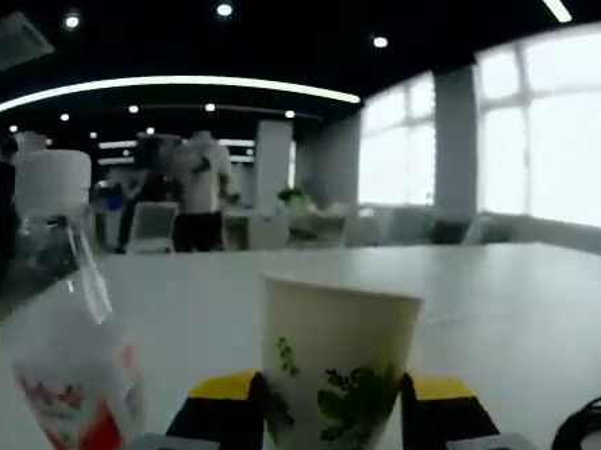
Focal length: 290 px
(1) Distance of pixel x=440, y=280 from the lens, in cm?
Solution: Around 56.0cm
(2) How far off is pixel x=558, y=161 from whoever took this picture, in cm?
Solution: Around 160.1cm
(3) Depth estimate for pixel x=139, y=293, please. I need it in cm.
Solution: Around 42.8cm
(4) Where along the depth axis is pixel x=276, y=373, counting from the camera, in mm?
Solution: Around 91mm
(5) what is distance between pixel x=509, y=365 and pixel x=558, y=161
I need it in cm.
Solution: Around 243.3cm
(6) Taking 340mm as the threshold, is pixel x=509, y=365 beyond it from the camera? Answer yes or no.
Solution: No
